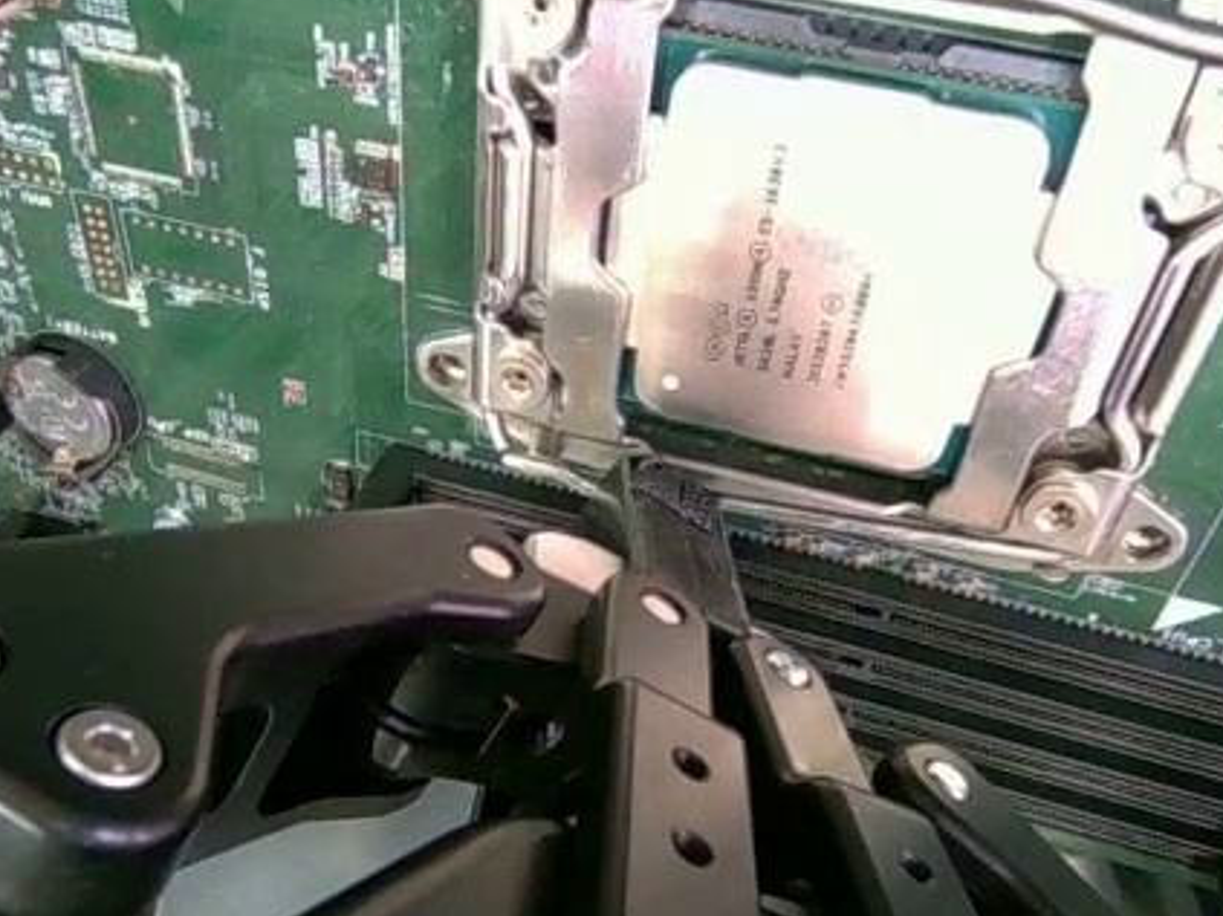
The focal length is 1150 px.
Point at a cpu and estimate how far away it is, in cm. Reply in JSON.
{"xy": [845, 267], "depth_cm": 12.5}
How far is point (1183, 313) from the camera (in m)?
0.120
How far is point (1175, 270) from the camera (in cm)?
11.7
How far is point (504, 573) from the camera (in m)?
0.114
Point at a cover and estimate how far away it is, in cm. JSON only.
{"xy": [1134, 255], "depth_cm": 11.6}
